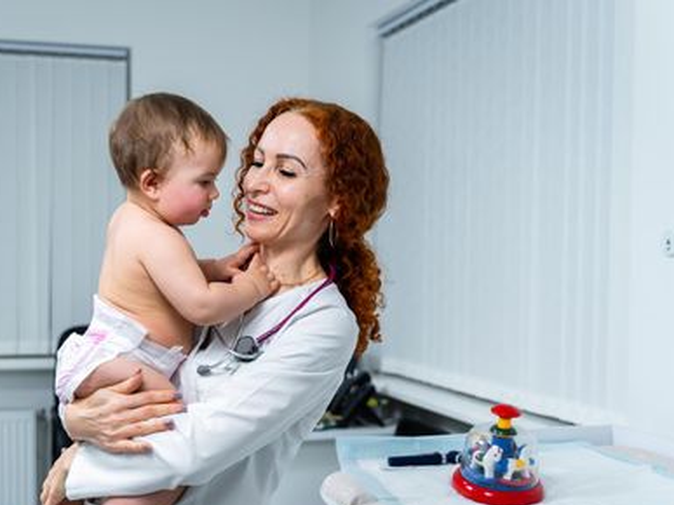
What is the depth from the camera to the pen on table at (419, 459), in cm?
158.8
